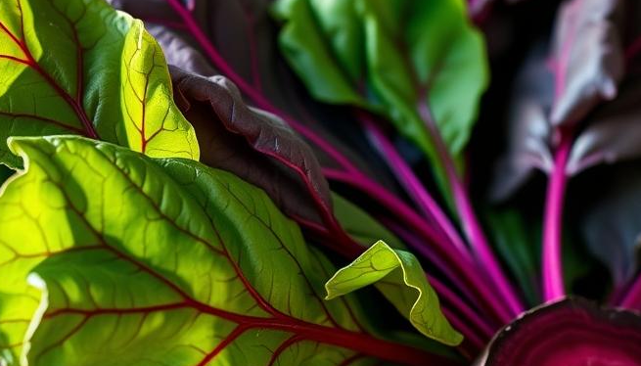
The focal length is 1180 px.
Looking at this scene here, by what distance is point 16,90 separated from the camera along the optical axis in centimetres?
41

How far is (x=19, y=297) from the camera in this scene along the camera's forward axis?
34 cm

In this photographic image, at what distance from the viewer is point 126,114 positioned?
0.41 m

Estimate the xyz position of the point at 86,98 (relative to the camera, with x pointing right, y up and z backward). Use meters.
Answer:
(-0.09, 0.03, -0.43)

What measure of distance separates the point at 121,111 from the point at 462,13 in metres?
0.24

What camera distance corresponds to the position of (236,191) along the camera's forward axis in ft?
1.34

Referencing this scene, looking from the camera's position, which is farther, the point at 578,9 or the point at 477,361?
the point at 578,9

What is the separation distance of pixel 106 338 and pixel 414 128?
0.28 metres

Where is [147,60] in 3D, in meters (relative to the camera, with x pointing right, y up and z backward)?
(-0.06, 0.04, -0.39)

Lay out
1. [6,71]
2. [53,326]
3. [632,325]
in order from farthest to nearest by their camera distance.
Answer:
[632,325]
[6,71]
[53,326]

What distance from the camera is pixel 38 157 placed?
13.4 inches

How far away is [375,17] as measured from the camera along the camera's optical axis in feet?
1.92

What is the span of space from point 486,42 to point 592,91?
3.8 inches

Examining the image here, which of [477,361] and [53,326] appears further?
[477,361]

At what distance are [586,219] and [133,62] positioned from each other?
1.02 ft

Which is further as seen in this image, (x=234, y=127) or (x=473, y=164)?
(x=473, y=164)

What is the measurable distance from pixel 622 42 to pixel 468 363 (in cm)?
22

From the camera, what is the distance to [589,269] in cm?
63

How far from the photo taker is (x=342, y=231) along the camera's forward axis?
18.8 inches

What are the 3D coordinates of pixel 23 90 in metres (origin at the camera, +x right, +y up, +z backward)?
(-0.11, 0.03, -0.41)

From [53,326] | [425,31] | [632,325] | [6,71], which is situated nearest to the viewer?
[53,326]

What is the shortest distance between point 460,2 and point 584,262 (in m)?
0.15

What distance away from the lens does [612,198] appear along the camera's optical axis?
2.06 ft
